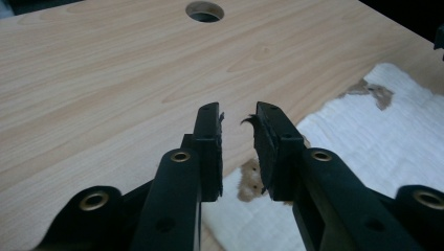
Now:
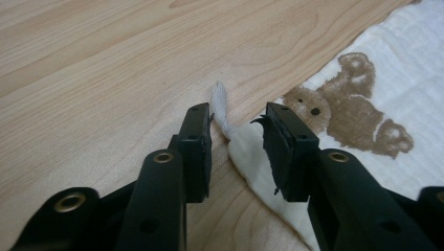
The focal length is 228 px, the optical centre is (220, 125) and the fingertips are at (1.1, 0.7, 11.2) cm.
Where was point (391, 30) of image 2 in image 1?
[323, 118]
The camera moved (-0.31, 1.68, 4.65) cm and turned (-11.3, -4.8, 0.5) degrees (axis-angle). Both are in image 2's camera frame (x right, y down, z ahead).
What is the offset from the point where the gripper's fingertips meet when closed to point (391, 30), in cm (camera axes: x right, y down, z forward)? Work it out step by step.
In image 1: (323, 118)
Lens distortion: small
Corrected for the turn = (323, 118) rotated by (11.3, 4.8, -0.5) degrees = (350, 70)
Disparity in x = 350 - 391 = -41 px
Pixels from centre = 350 - 220 = 130 px
Depth = (focal length · move right - pixels from centre · move ahead) / disparity = (228 · (-0.31) - 130 · 4.65) / (-41) = (-70.68 - 604.5) / (-41) = -675.18 / (-41) = 16.5 cm
Right of the camera = (x - centre x) · depth / focal length = (391 - 220) · 16.5 / 228 = 12.4 cm
Down from the camera = (y - centre y) · depth / focal length = (30 - 125) · 16.5 / 228 = -6.9 cm
Offset = (right, down, depth) - fingertips = (12.4, -6.9, 16.5) - (1.1, 0.7, 11.2) = (11.3, -7.6, 5.3) cm
Would closing now pinch that exact spot? no
